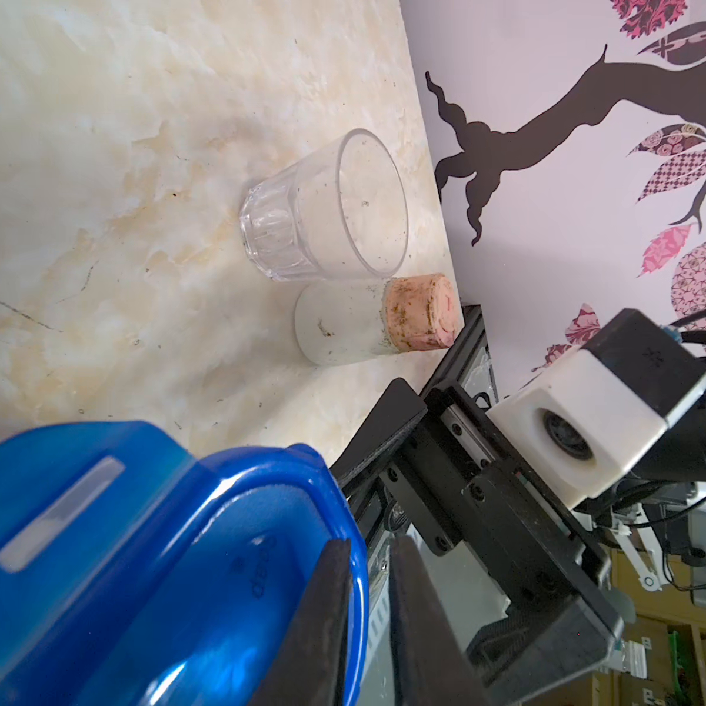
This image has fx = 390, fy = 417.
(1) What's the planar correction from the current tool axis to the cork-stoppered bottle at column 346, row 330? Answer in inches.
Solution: left by 0.5 inches / down by 1.4 inches
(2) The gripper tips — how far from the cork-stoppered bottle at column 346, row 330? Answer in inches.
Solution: approx. 7.7 inches
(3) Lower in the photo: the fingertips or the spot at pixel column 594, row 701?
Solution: the spot at pixel column 594, row 701
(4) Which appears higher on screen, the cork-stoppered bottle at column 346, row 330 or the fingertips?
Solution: the cork-stoppered bottle at column 346, row 330
